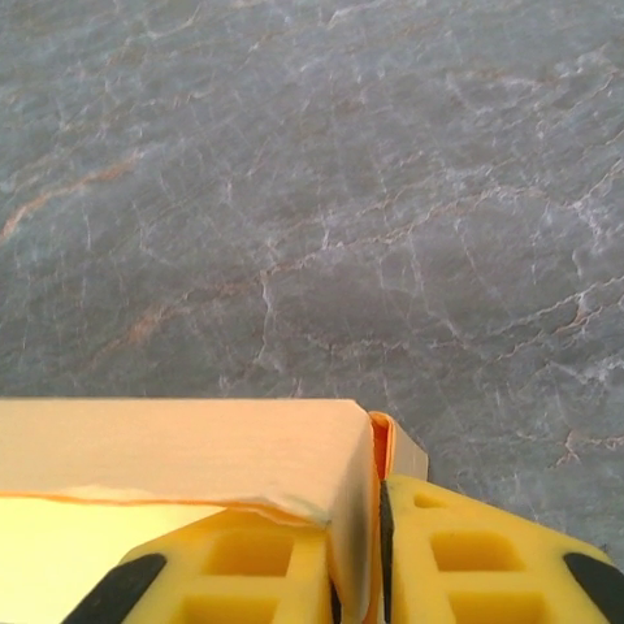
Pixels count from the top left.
With depth held fixed, what translation aligns the gripper with the box @ <150, 449>? Roughly is fine.
4 centimetres to the left; 1 centimetre up
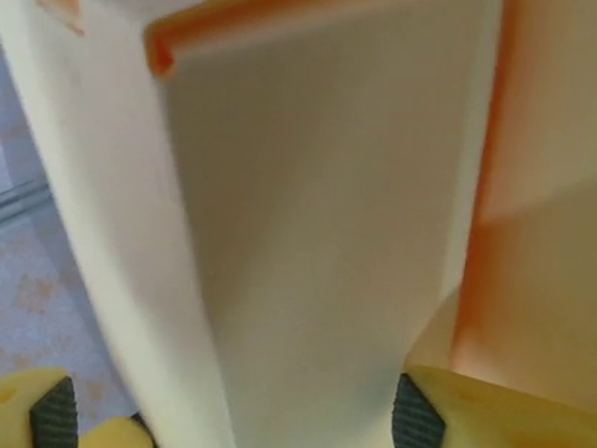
With depth held fixed, what translation aligns the gripper with the box @ <313, 211>? Roughly is fine.
1 centimetre to the right; 4 centimetres up
